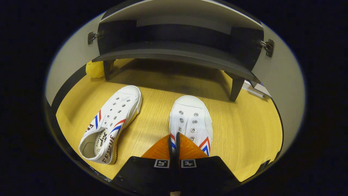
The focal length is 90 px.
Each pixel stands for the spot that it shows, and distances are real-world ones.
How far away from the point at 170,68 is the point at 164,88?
0.412ft

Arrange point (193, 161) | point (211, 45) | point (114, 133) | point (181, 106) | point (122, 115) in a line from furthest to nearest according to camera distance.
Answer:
point (211, 45) → point (181, 106) → point (122, 115) → point (114, 133) → point (193, 161)

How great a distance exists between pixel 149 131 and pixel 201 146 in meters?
0.100

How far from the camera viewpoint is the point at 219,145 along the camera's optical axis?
0.460ft

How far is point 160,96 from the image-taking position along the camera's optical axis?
0.215 m

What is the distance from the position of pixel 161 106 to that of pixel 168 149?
117 mm

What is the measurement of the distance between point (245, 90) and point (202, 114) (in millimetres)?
305

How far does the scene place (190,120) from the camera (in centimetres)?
14.8

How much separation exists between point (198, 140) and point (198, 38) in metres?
0.433

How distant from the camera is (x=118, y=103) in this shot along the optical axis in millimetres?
147

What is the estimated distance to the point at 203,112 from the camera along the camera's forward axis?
15.7cm

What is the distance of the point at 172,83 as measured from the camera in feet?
0.829

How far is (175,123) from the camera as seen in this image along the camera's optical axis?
141 millimetres

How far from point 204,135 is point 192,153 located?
0.051m

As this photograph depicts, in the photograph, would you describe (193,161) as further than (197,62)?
No

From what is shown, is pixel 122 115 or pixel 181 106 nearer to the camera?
pixel 122 115

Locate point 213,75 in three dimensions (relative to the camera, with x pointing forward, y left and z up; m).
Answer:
(0.312, -0.156, 0.112)

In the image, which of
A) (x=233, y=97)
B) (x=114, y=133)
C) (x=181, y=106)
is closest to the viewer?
(x=114, y=133)

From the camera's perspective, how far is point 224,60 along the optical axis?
6.29 inches

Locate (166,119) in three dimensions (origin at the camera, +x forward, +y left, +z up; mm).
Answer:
(177, 17, -44)

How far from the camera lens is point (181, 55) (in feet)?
0.461

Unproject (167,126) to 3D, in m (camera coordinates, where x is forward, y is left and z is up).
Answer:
(0.166, 0.015, -0.060)

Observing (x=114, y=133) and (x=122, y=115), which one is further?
(x=122, y=115)
